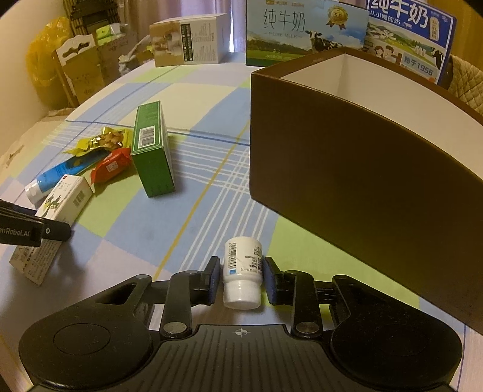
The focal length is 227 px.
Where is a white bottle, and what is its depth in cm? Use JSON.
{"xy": [242, 276], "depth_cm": 12.5}
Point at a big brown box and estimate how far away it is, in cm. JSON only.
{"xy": [362, 169], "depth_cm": 11.8}
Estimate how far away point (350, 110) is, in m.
0.100
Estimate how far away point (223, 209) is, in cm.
20.5
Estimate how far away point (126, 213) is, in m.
0.203
